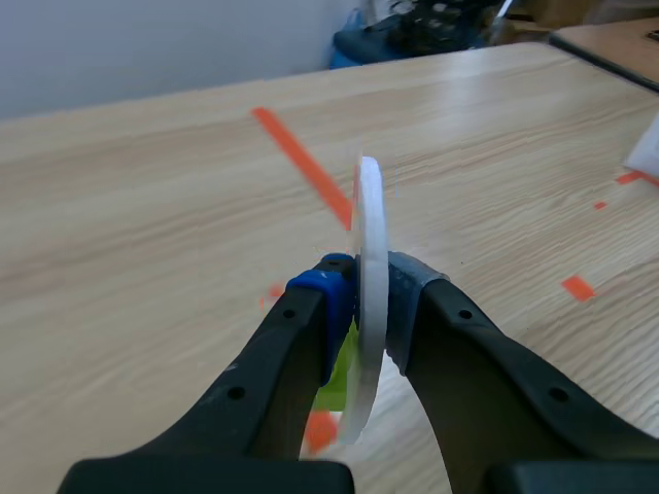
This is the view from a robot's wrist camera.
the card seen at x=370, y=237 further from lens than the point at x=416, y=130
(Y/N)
N.
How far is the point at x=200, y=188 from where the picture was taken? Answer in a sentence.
The estimated depth of the point at x=200, y=188 from the camera is 33.1 cm.
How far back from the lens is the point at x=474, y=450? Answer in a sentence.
The point at x=474, y=450 has a depth from the camera of 9.8 cm.
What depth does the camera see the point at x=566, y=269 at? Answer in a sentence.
Looking through the camera, the point at x=566, y=269 is about 30.6 cm away.
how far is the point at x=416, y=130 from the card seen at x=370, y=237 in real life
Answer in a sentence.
The Euclidean distance from the card seen at x=370, y=237 to the point at x=416, y=130 measures 34.4 cm.
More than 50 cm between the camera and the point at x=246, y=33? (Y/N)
Y.
